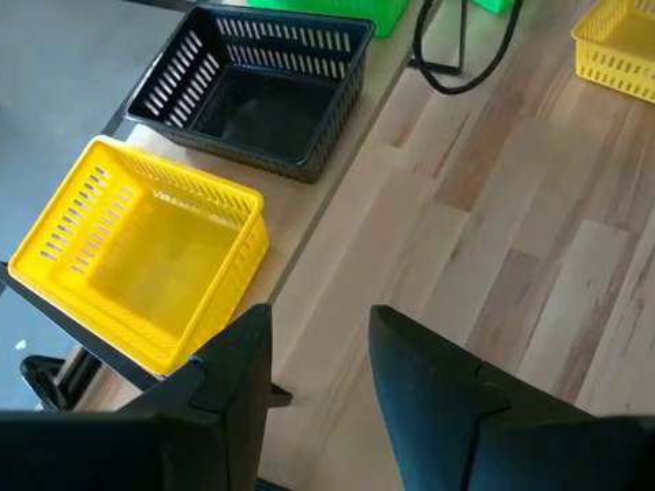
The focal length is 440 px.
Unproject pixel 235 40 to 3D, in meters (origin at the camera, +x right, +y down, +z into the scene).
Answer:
(-0.079, -0.176, 0.372)

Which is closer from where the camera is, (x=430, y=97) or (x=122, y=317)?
(x=122, y=317)

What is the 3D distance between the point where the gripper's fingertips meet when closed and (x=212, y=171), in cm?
26.0

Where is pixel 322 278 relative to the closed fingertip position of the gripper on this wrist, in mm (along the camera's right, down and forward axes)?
(-6, 13, 332)

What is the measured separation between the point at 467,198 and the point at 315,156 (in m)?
0.21

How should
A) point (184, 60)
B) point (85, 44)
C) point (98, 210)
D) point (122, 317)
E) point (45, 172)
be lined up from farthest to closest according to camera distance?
point (85, 44) → point (45, 172) → point (184, 60) → point (98, 210) → point (122, 317)

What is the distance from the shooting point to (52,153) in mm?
1888

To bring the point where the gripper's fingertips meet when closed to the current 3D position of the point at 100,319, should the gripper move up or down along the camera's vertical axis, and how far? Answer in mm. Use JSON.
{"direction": "down", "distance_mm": 28}

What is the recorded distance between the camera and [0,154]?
197.0 centimetres

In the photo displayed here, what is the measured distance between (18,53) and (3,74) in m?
0.14

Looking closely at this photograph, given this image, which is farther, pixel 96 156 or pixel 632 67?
pixel 632 67

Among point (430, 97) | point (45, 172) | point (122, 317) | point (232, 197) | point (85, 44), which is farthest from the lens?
point (85, 44)

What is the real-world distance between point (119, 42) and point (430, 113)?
2146 mm

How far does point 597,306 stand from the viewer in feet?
1.25

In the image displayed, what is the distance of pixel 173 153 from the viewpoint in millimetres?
359

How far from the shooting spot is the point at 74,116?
6.402ft

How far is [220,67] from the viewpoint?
0.39m

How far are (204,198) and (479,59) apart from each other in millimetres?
361

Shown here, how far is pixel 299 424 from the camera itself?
1.292 ft

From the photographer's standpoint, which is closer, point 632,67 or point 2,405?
point 632,67

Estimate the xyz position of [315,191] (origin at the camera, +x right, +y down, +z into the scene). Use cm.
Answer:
(-0.9, -3.7, 30.8)

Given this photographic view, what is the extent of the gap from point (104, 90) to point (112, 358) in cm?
207.8

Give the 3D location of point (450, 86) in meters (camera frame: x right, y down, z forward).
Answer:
(0.133, -0.173, 0.495)

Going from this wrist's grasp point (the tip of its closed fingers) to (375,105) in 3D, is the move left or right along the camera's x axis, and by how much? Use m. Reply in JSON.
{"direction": "right", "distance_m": 0.034}

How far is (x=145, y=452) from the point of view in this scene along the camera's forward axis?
33 mm

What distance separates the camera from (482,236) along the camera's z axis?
0.42m

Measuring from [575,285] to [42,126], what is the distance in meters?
2.31
